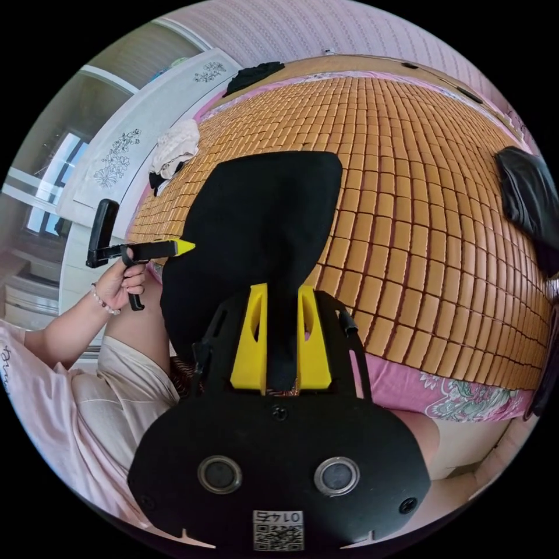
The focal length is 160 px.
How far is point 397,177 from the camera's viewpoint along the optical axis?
0.171m

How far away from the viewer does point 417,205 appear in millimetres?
158

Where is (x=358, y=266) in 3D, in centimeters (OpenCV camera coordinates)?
(9.5, -2.5, 18.8)

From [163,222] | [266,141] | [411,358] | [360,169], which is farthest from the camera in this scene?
[163,222]

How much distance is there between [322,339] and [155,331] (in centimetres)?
47.7

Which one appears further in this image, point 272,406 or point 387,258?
point 387,258

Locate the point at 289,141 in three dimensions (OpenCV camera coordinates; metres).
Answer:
(0.019, -0.311, 0.271)

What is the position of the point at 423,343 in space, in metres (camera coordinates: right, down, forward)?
(0.163, 0.066, 0.137)

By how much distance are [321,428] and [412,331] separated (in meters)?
0.175

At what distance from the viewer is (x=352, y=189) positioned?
204mm

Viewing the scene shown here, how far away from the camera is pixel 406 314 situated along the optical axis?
0.504 feet

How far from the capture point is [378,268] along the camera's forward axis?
17.6 centimetres

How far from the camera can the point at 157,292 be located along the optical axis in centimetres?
43.0

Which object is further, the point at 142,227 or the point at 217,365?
the point at 142,227

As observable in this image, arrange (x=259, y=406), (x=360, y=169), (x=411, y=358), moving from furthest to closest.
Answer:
(x=360, y=169)
(x=411, y=358)
(x=259, y=406)

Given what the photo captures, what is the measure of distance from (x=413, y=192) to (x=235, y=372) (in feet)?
0.927

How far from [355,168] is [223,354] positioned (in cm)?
29.1

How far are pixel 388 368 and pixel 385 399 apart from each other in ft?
0.151

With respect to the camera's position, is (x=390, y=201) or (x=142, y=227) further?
(x=142, y=227)

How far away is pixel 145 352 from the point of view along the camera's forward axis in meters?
0.302

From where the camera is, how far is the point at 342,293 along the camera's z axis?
19.1 cm

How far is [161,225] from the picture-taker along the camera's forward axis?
1.405ft

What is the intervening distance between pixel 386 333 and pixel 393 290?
5.1cm
